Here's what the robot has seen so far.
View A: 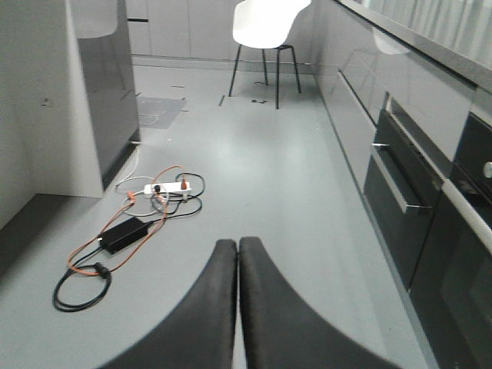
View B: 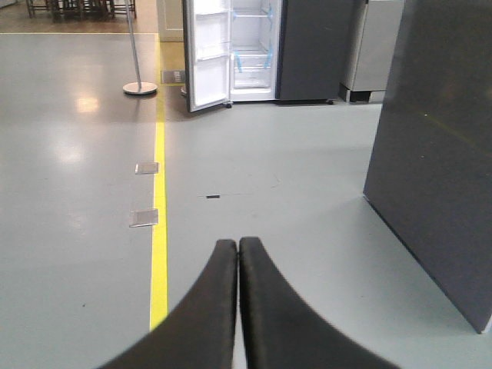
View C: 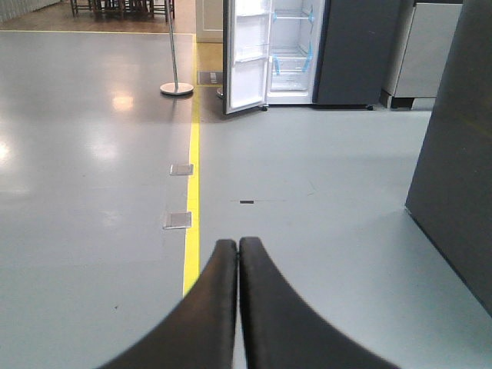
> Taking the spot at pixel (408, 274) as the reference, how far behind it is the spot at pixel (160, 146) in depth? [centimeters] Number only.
85
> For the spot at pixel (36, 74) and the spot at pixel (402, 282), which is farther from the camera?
spot at pixel (36, 74)
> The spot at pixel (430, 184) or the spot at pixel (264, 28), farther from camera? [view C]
spot at pixel (264, 28)
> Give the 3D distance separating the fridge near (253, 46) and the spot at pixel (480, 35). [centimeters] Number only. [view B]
220
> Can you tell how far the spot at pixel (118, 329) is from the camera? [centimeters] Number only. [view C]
112
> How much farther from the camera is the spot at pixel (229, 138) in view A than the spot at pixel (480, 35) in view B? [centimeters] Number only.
135
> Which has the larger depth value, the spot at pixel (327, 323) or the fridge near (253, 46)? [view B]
fridge near (253, 46)
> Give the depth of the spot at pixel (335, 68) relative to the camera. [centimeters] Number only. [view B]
278
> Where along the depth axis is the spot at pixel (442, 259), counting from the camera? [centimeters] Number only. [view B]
129
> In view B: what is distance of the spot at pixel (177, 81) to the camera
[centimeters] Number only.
334
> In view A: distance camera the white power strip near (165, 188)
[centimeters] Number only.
181
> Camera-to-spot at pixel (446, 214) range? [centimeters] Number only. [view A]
93
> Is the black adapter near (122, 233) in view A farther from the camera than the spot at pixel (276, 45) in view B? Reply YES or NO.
NO.
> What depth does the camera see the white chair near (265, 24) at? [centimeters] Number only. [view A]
283
